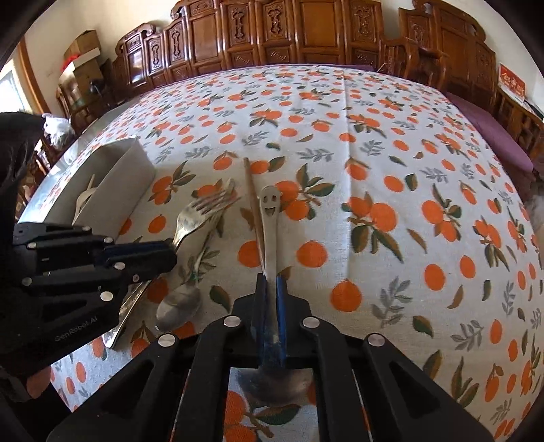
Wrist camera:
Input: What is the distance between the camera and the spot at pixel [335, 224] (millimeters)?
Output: 153 mm
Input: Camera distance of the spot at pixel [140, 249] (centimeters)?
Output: 12.4 cm
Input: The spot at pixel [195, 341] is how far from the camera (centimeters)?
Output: 7.3 cm
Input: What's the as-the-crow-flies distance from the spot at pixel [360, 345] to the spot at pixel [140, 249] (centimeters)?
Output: 14.1 cm
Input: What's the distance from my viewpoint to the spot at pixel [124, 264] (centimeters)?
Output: 10.6 cm
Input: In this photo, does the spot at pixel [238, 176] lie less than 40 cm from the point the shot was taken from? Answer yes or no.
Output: yes
